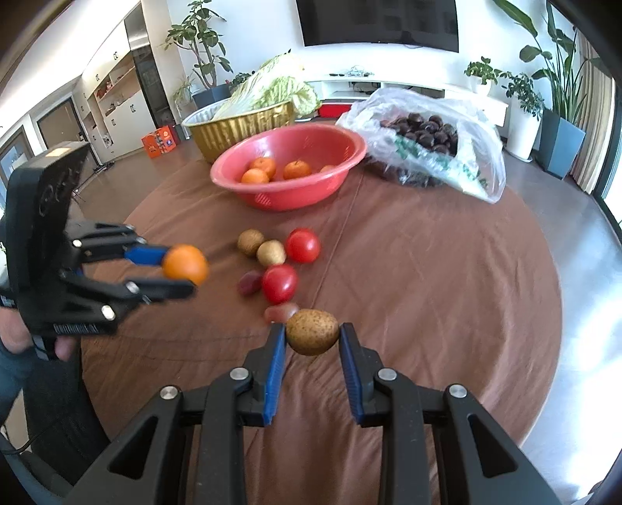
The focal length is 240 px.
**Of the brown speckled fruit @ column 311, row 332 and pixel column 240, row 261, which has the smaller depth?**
brown speckled fruit @ column 311, row 332

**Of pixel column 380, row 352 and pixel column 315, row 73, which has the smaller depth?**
pixel column 380, row 352

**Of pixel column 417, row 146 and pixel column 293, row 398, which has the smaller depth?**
pixel column 293, row 398

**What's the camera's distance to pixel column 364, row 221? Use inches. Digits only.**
9.7

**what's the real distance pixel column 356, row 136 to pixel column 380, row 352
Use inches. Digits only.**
10.0

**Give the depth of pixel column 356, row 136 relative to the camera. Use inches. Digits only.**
10.5

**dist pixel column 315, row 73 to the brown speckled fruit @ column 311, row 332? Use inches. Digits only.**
95.1

